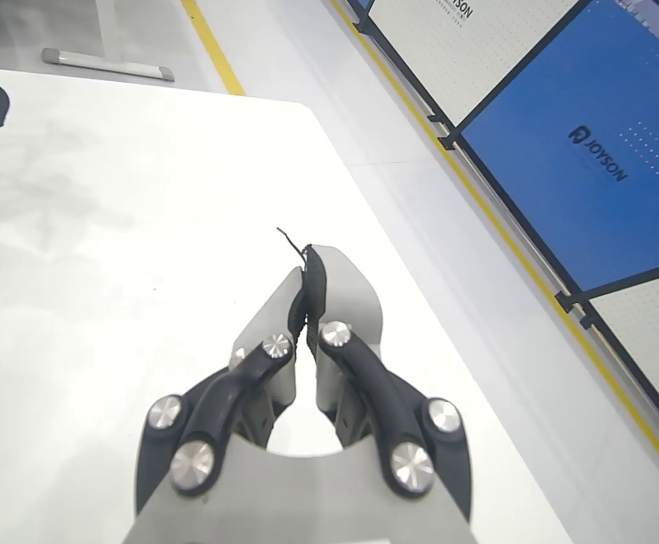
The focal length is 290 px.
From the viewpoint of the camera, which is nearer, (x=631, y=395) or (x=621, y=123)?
(x=621, y=123)

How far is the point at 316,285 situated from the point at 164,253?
0.291m

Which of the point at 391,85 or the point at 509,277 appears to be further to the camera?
the point at 391,85

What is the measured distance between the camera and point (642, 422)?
1.446 meters

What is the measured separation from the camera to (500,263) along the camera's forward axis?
1.564m

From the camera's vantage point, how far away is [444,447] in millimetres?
65

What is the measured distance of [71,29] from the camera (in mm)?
1067

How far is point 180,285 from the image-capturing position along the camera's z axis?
1.065ft

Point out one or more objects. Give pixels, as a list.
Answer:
- zip tie (288, 239)

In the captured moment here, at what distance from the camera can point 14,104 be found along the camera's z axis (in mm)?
319

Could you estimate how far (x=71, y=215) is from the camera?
30.5cm

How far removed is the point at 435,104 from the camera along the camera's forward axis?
185.0 centimetres

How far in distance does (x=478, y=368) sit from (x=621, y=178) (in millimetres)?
1107

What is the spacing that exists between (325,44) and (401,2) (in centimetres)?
56.7

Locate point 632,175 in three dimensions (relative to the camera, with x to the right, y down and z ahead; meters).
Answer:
(1.365, -0.439, 1.272)

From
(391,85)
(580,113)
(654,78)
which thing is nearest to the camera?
(654,78)

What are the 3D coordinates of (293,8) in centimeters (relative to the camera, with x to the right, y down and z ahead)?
(-24.2, -176.9, 183.6)

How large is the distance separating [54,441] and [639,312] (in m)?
2.108
